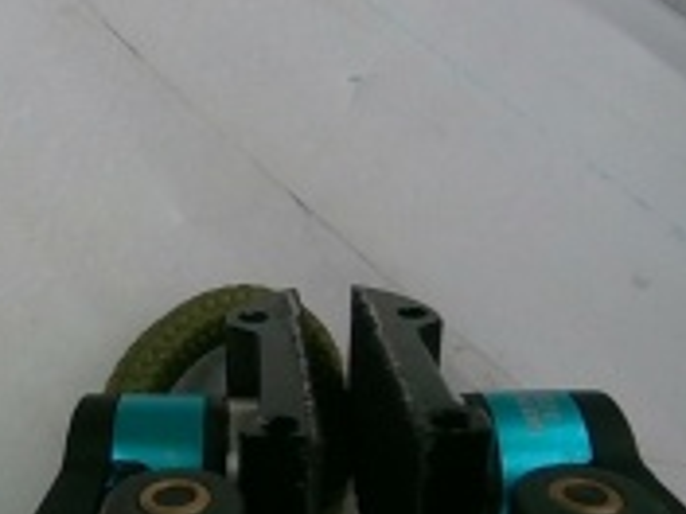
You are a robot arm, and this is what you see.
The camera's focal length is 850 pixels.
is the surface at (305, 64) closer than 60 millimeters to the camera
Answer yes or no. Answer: no
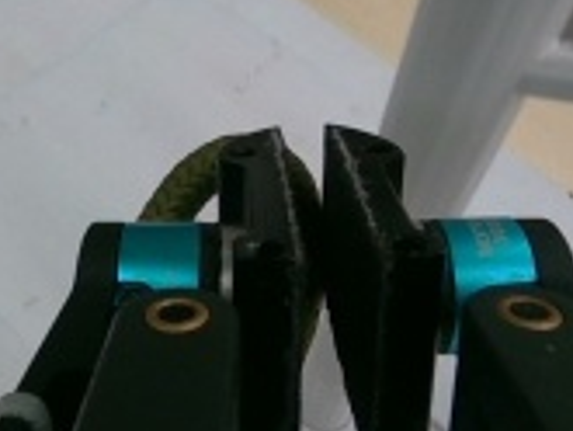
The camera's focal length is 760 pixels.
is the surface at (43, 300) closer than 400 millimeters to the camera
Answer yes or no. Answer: yes
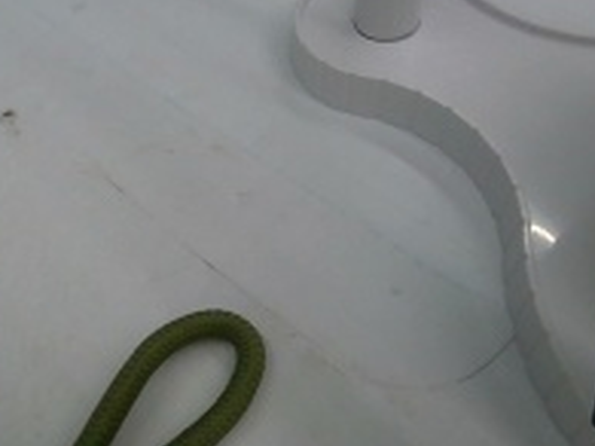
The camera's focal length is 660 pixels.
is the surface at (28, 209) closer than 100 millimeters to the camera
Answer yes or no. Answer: no
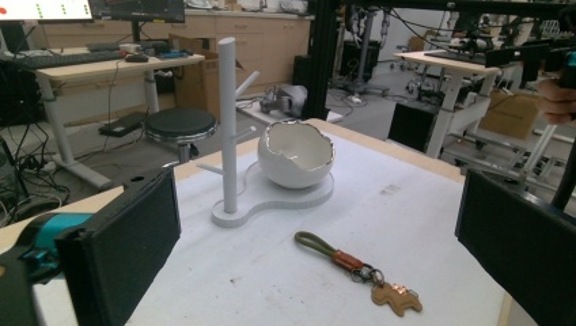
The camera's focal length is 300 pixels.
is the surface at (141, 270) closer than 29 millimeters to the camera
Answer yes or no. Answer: no
